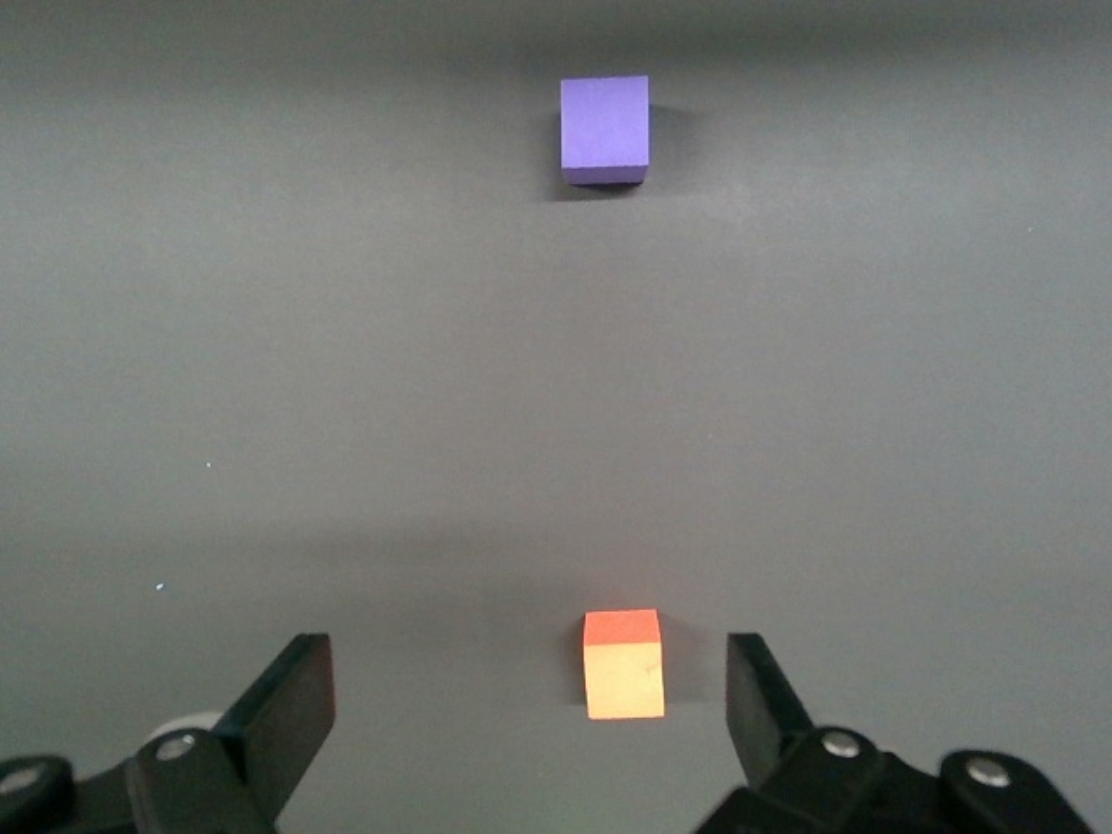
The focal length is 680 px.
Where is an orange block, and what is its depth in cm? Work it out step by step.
Pixel: (624, 662)
Endpoints: (621, 611), (625, 719)
Apparent size = sqrt((625 - 621)^2 + (719 - 611)^2) = 108 px
Real size: about 8.4 cm
Depth = focal length * real size / apparent size = 680 * 8.4 / 108 = 52.9 cm
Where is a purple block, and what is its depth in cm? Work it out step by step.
Pixel: (605, 127)
Endpoints: (560, 130), (650, 130)
Apparent size = 650 - 560 = 90 px
Real size: about 6.3 cm
Depth = focal length * real size / apparent size = 680 * 6.3 / 90 = 47.6 cm
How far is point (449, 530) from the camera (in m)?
0.58
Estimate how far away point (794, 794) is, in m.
0.09
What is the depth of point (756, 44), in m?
0.51
